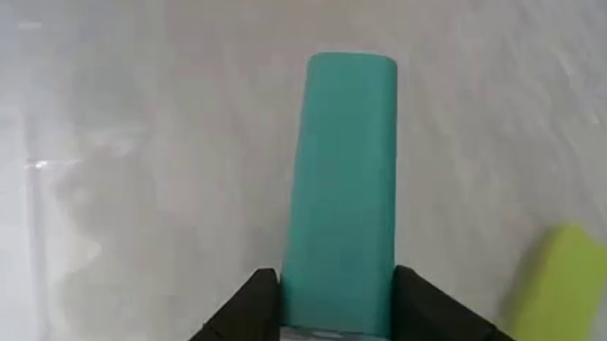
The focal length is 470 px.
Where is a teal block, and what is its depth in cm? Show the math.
Pixel: (339, 257)
Endpoints: (291, 192), (394, 199)
Apparent size = √((394 − 291)² + (199 − 192)²) = 103 px
True size ≈ 2.2 cm
Depth = focal length × true size / apparent size = 470 × 2.2 / 103 = 10.0 cm
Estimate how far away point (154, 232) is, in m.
0.149
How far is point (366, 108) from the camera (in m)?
0.107
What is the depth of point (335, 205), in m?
0.096
